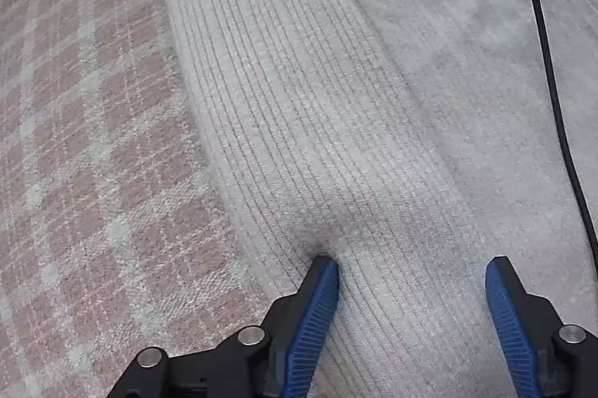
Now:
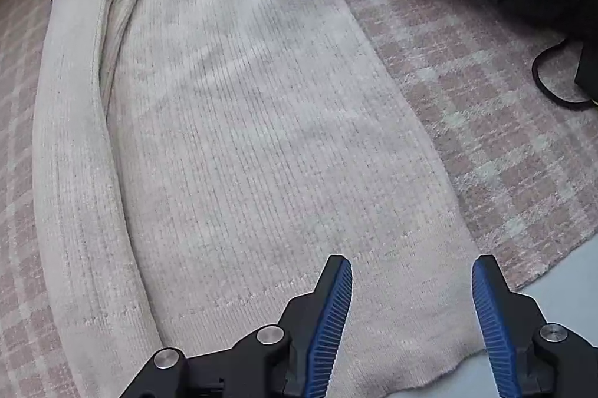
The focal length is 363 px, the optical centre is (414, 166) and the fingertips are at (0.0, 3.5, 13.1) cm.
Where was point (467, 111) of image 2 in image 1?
out of view
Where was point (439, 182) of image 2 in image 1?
out of view
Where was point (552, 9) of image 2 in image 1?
out of view
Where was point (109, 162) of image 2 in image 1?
[429, 131]
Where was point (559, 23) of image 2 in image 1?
out of view
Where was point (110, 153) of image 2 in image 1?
[423, 117]
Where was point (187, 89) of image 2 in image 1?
[473, 46]
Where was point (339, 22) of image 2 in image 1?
[580, 2]
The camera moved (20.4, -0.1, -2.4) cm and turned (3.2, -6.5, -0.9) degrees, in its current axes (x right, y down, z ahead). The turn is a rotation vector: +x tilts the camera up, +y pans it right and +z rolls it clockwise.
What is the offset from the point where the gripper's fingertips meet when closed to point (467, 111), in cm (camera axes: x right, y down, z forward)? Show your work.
In image 1: out of view, so can't triangulate
Depth ≈ 24.5 cm
Right of the camera = (x − centre x) × depth / focal length = (467 − 414) × 24.5 / 363 = 3.6 cm
Down from the camera = (y − centre y) × depth / focal length = (111 − 166) × 24.5 / 363 = -3.7 cm
From the fingertips = (right, down, depth) − fingertips = (3.6, -3.7, 24.5) − (0.0, 3.5, 13.1) = (3.6, -7.2, 11.4) cm
Between the fingers? no
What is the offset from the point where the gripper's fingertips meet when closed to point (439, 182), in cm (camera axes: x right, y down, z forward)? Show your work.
In image 1: out of view, so can't triangulate
Depth ≈ 21.4 cm
Right of the camera = (x − centre x) × depth / focal length = (439 − 414) × 21.4 / 363 = 1.5 cm
Down from the camera = (y − centre y) × depth / focal length = (182 − 166) × 21.4 / 363 = 0.9 cm
From the fingertips = (right, down, depth) − fingertips = (1.5, 0.9, 21.4) − (0.0, 3.5, 13.1) = (1.5, -2.6, 8.3) cm
Between the fingers? no
